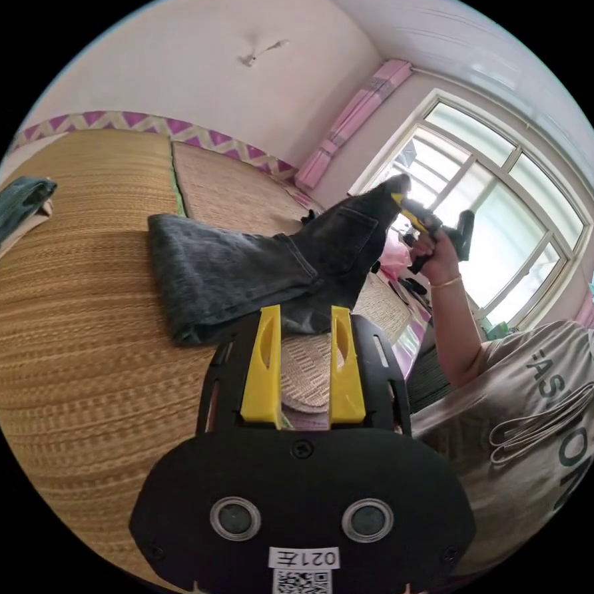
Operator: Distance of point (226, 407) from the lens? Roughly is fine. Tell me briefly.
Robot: Depth: 6 cm.
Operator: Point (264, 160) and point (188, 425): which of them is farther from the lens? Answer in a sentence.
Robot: Point (264, 160) is more distant.
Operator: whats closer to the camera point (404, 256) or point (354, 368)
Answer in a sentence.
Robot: The closer one is point (354, 368).
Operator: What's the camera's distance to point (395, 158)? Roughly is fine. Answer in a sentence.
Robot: Its depth is about 185 cm.
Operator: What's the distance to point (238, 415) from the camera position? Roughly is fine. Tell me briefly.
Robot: Estimated at 6 cm.
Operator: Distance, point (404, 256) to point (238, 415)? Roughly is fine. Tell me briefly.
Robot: Around 181 cm.
